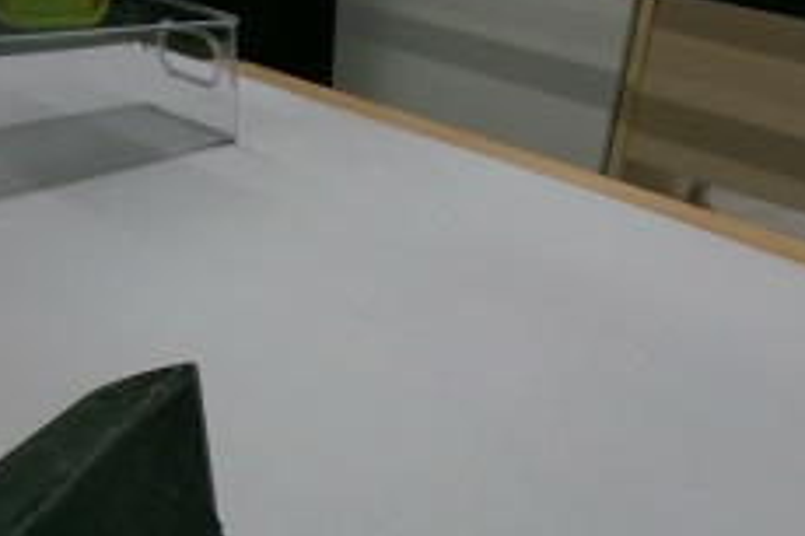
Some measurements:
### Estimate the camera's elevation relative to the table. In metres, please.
approx. 0.163 metres

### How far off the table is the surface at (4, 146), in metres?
approx. 0.022 metres

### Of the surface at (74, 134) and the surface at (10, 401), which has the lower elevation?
the surface at (10, 401)

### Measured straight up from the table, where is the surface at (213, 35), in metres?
approx. 0.066 metres

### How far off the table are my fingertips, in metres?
approx. 0.098 metres

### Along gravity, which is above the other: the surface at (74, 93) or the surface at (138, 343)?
the surface at (74, 93)

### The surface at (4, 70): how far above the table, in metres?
approx. 0.059 metres

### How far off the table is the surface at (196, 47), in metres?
approx. 0.061 metres

